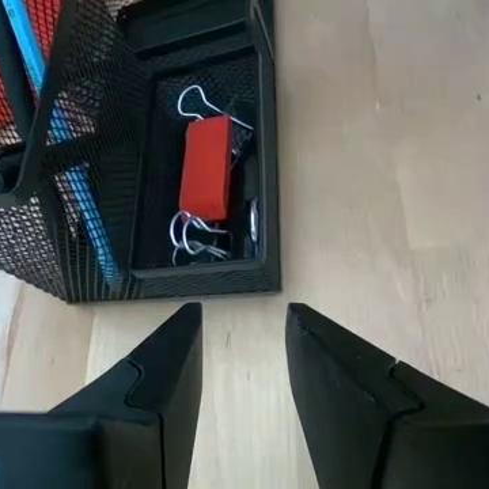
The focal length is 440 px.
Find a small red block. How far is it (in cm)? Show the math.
Pixel: (205, 184)
Endpoints: (184, 167), (229, 169)
Size in the image = √((229 − 184)² + (169 − 167)²) = 45 px
Real size ≈ 2.0 cm
Depth = focal length × real size ÷ size in the image = 440 × 2.0 ÷ 45 = 19.6 cm
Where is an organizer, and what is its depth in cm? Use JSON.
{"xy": [72, 256], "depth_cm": 17.6}
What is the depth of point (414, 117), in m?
0.192
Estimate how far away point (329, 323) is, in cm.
9.1
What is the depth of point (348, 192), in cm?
18.9
